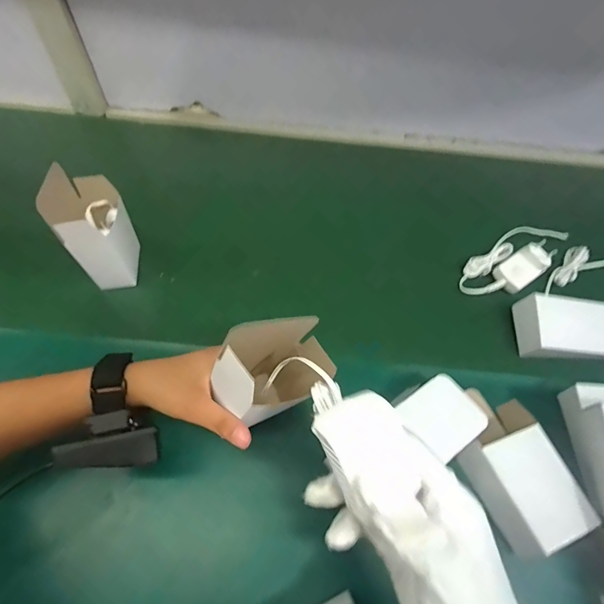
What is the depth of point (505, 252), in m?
0.476
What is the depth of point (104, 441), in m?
0.271
